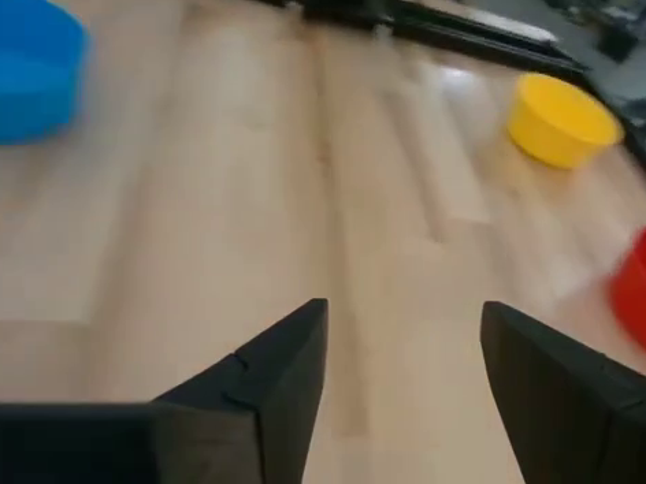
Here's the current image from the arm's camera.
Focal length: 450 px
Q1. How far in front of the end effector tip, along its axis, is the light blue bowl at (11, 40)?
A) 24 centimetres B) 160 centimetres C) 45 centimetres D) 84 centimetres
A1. A

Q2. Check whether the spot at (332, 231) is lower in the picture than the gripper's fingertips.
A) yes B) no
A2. B

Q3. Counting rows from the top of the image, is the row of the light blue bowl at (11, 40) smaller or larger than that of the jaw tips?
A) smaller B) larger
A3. A

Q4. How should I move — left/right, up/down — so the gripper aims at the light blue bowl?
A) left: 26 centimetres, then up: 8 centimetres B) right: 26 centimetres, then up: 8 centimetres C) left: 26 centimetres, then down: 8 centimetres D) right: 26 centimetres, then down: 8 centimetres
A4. A

